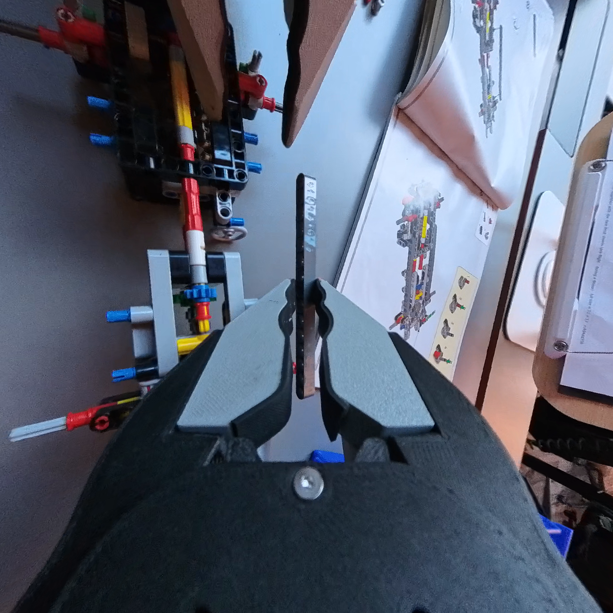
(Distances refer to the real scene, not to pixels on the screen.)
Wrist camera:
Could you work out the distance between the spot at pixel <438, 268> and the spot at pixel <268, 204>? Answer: Roughly 195 mm in a straight line.
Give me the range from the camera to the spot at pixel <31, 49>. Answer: Maybe 127 mm.
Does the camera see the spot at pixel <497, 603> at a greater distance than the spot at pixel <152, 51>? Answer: No.
